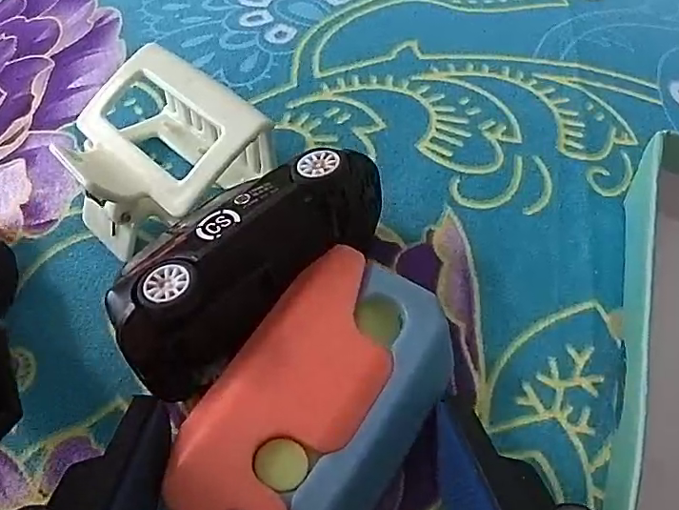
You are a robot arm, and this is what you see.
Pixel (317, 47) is 0 mm above the table.
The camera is 126 mm above the table.
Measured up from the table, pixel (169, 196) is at 19 mm.
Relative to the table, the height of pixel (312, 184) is 27 mm.
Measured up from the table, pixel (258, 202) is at 27 mm.
